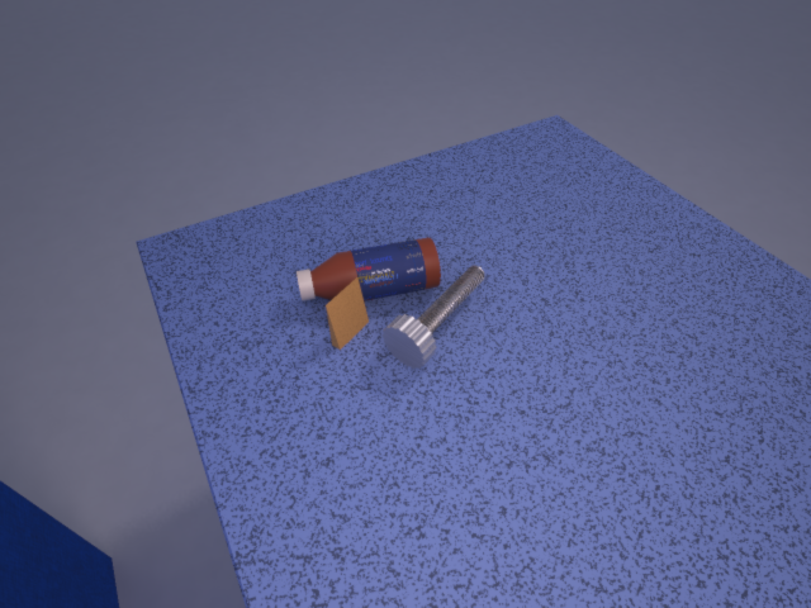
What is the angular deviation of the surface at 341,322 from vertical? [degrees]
10 deg

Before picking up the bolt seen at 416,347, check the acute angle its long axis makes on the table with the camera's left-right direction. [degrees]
52 deg

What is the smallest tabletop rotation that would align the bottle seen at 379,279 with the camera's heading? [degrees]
75 deg

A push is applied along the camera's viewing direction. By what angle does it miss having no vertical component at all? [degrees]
48 deg

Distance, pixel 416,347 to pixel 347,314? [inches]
3.0in

